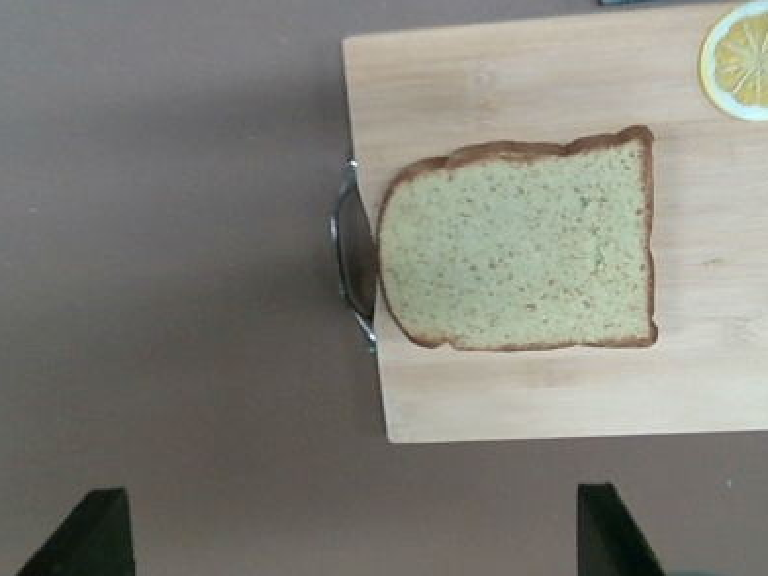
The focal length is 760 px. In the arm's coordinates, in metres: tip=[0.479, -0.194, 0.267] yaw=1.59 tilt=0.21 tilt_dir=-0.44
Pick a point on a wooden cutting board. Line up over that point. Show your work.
Wooden cutting board: at (743, 189)
Where the gripper would land: (421, 201)
Error right in the image ≈ 0.165 m
Error up in the image ≈ 0.004 m
Image right, in the arm's axes = (cos(yaw), sin(yaw)) = (cos(1.59), sin(1.59)) = (-0.019, 1.000)
Image up, in the arm's axes = (-sin(yaw), cos(yaw)) = (-1.000, -0.019)
Move = error right × image right + error up × image up = 0.165 × (-0.019, 1.000) + 0.004 × (-1.000, -0.019) = (-0.007, 0.165) m
Target = tip + move = (0.479, -0.194) + (-0.007, 0.165) = (0.472, -0.029) m
Distance to move = √((-0.007)² + 0.165²) = 0.165 m
Lined up before the move (within 0.02 m)? 0.165 ≥ 0.02, so no
